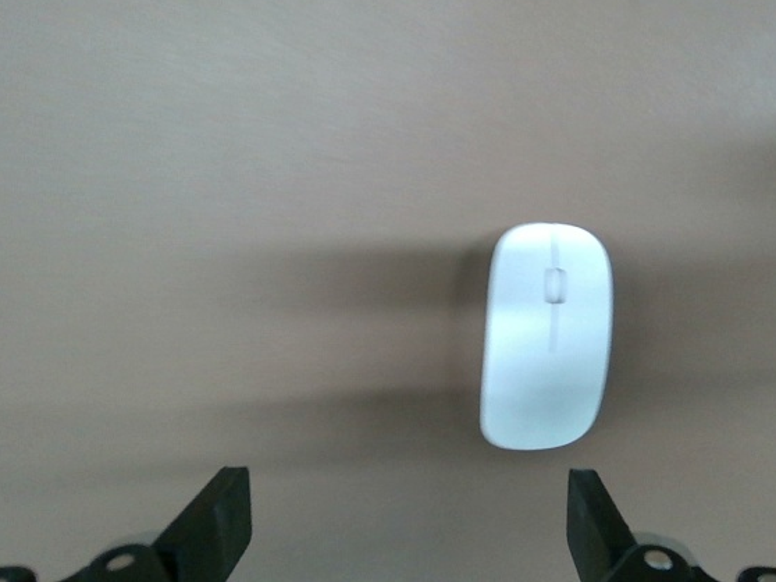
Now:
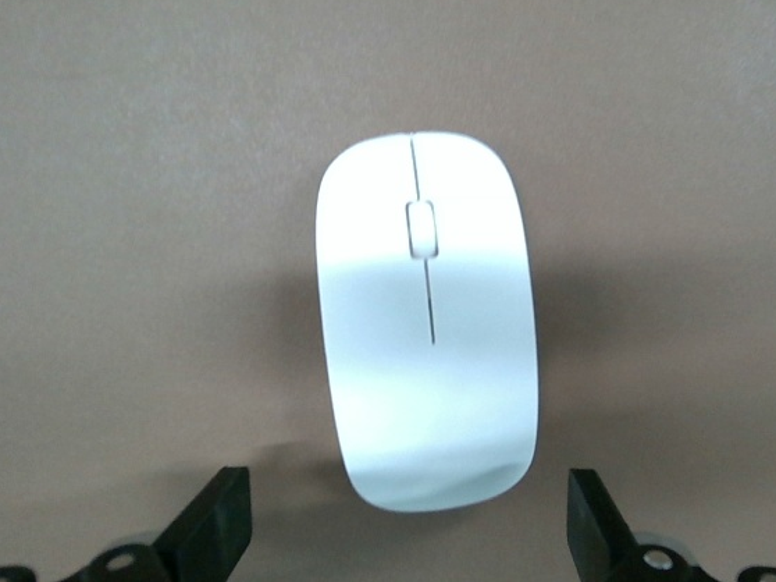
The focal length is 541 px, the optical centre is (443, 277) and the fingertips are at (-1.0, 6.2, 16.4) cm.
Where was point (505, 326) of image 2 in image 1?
[591, 349]
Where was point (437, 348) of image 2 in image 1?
[552, 356]
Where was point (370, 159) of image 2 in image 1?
[528, 238]
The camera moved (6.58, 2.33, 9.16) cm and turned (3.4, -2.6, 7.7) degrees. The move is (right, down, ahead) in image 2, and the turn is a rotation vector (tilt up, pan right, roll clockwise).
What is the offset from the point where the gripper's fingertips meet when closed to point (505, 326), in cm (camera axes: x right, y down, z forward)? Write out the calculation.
Match in image 1: (591, 349)
Lens distortion: small
Corrected for the turn = (591, 349) rotated by (-3.4, 2.6, -7.7) degrees = (630, 360)
Shift in x = 630 - 505 = 125 px
Pixels from centre = 630 - 443 = 187 px
Depth = (focal length * move right - pixels from centre * move ahead) / shift = (541 * 6.58 - 187 * 9.16) / 125 = (3559.78 - 1712.92) / 125 = 1846.86 / 125 = 14.8 cm
Right of the camera = (x - centre x) * depth / focal length = (505 - 443) * 14.8 / 541 = 1.7 cm
Down from the camera = (y - centre y) * depth / focal length = (326 - 277) * 14.8 / 541 = 1.3 cm
Offset = (right, down, depth) - fingertips = (1.7, 1.3, 14.8) - (-1.0, 6.2, 16.4) = (2.7, -4.9, -1.6) cm
Between the fingers? no
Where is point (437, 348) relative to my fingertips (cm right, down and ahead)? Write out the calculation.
Match in image 1: (552, 356)
Lens distortion: small
Corrected for the turn = (552, 356) rotated by (-3.4, 2.6, -7.7) degrees = (591, 373)
Shift in x = 591 - 437 = 154 px
Pixels from centre = 591 - 443 = 148 px
Depth = (focal length * move right - pixels from centre * move ahead) / shift = (541 * 6.58 - 148 * 9.16) / 154 = (3559.78 - 1355.68) / 154 = 2204.1 / 154 = 14.3 cm
Right of the camera = (x - centre x) * depth / focal length = (437 - 443) * 14.3 / 541 = -0.2 cm
Down from the camera = (y - centre y) * depth / focal length = (348 - 277) * 14.3 / 541 = 1.9 cm
Offset = (right, down, depth) - fingertips = (-0.2, 1.9, 14.3) - (-1.0, 6.2, 16.4) = (0.8, -4.3, -2.1) cm
Between the fingers? no
